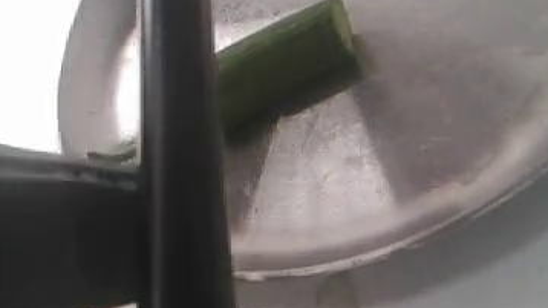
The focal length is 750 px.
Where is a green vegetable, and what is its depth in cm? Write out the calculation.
Location: (303, 52)
Edge pixels: (268, 26), (296, 97)
Apparent size = sqrt((296 - 268)^2 + (97 - 26)^2) = 76 px
Actual size: about 2.9 cm
Distance from the camera = focal length * actual size / apparent size = 750 * 2.9 / 76 = 28.6 cm
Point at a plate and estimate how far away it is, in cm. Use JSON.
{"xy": [504, 34], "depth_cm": 26.7}
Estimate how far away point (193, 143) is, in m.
0.122
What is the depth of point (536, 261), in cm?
23.0
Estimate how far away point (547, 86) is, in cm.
24.9
